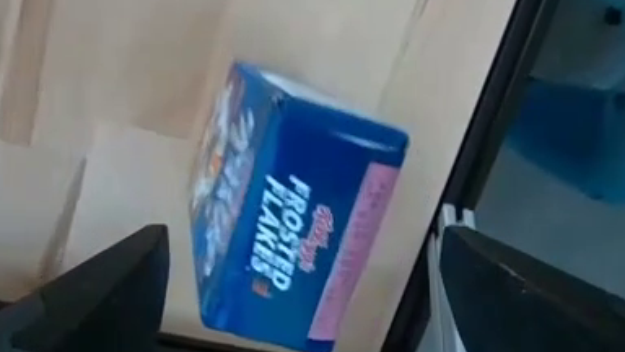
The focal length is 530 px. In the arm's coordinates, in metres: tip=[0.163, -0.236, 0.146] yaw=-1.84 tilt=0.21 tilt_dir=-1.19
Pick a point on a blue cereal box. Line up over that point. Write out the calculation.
Blue cereal box: pixel (298, 163)
Where the gripper would land: (278, 200)
Error right in the image ≈ 0.006 m
Error up in the image ≈ 0.010 m
Image right, in the arm's axes = (cos(yaw), sin(yaw)) = (cos(-1.84), sin(-1.84)) = (-0.266, -0.964)
Image up, in the arm's axes = (-sin(yaw), cos(yaw)) = (0.964, -0.266)
Move = error right × image right + error up × image up = 0.006 × (-0.266, -0.964) + 0.010 × (0.964, -0.266) = (0.008, -0.008) m
Target = tip + move = (0.163, -0.236) + (0.008, -0.008) = (0.171, -0.244) m
Length of the move = √(0.008² + (-0.008)²) = 0.011 m
Lined up before moving (within 0.02 m)? 0.011 < 0.02, so yes
